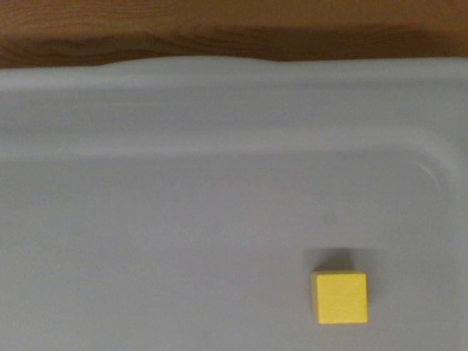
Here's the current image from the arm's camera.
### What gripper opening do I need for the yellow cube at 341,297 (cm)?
4.7

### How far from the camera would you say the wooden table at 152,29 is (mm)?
501

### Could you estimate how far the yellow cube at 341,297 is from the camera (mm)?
445

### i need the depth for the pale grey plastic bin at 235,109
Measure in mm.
490

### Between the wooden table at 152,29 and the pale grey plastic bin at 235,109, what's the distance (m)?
0.114

